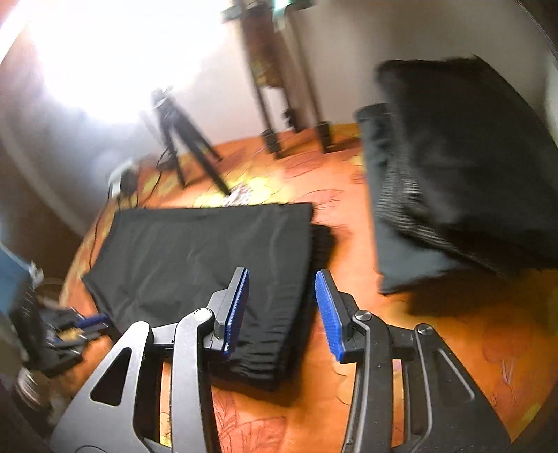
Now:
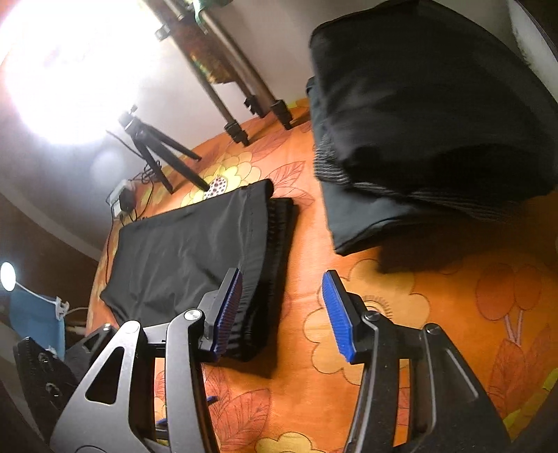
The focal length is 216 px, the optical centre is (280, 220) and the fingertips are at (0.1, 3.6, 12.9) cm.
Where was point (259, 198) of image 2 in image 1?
[301, 222]
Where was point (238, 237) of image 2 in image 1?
[269, 258]
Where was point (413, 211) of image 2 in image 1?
[458, 266]
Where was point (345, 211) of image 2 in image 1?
[398, 255]
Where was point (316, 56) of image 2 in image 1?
[394, 96]
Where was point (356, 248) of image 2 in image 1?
[400, 291]
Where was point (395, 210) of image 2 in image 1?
[445, 263]
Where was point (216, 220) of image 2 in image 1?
[240, 232]
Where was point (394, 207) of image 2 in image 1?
[445, 260]
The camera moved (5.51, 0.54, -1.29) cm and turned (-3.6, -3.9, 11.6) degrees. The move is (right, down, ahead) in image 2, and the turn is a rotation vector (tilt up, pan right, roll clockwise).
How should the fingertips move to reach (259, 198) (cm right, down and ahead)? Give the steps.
Match in image 1: (301, 222)
Lens distortion: small
Corrected for the turn = (301, 222) rotated by (3.6, 3.9, -11.6) degrees = (315, 203)
Shift in x = 315 - 259 = 56 px
Pixels from centre = 315 - 280 = 35 px
Depth = (focal length · move right - pixels from centre · move ahead) / shift = (216 · 5.51 - 35 · (-1.29)) / 56 = (1190.16 - (-45.15)) / 56 = 1235.31 / 56 = 22.1 cm
Right of the camera = (x - centre x) · depth / focal length = (259 - 280) · 22.1 / 216 = -2.1 cm
Down from the camera = (y - centre y) · depth / focal length = (198 - 220) · 22.1 / 216 = -2.3 cm
Offset = (right, down, depth) - fingertips = (-2.1, -2.3, 22.1) - (0.1, 3.6, 12.9) = (-2.2, -5.9, 9.2) cm
Between the fingers? no
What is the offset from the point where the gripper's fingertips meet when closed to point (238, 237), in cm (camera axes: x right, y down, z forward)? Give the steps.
Match in image 1: (269, 258)
Lens distortion: small
Corrected for the turn = (269, 258) rotated by (3.6, 3.9, -11.6) degrees = (290, 244)
Shift in x = 290 - 238 = 52 px
Pixels from centre = 290 - 280 = 10 px
Depth = (focal length · move right - pixels from centre · move ahead) / shift = (216 · 5.51 - 10 · (-1.29)) / 52 = (1190.16 - (-12.9)) / 52 = 1203.06 / 52 = 23.1 cm
Right of the camera = (x - centre x) · depth / focal length = (238 - 280) · 23.1 / 216 = -4.5 cm
Down from the camera = (y - centre y) · depth / focal length = (237 - 220) · 23.1 / 216 = 1.8 cm
Offset = (right, down, depth) - fingertips = (-4.5, 1.8, 23.1) - (0.1, 3.6, 12.9) = (-4.6, -1.8, 10.2) cm
Between the fingers? no
